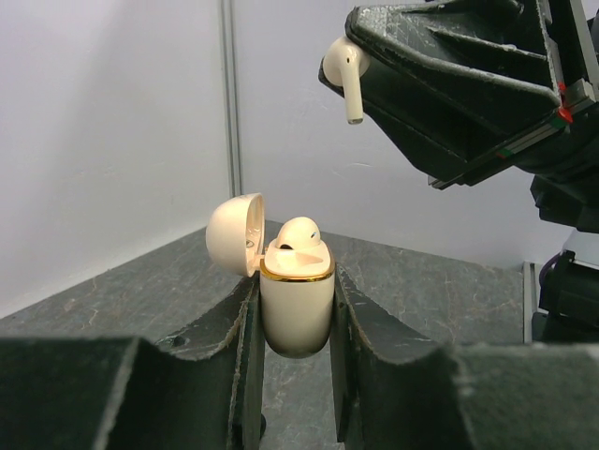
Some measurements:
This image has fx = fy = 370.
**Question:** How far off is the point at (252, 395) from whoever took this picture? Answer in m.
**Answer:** about 0.088 meters

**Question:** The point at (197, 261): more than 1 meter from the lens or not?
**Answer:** no

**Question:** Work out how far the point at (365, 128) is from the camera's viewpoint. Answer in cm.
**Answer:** about 81.3 centimeters

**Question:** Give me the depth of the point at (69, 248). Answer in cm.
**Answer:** about 66.8 centimeters

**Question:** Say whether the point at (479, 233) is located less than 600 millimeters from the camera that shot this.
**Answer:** no

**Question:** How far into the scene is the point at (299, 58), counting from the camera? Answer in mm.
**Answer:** about 839 millimeters

